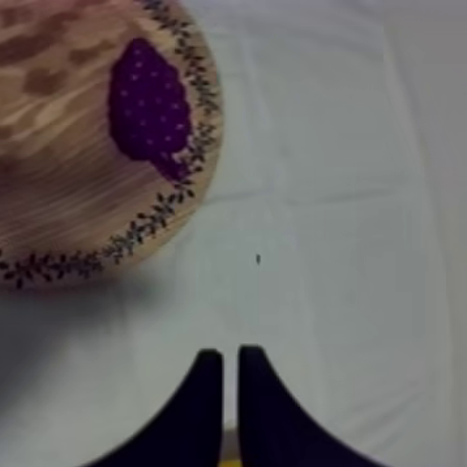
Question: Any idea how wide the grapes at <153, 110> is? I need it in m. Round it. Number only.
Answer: 0.06

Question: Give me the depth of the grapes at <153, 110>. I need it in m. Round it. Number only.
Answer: 0.37

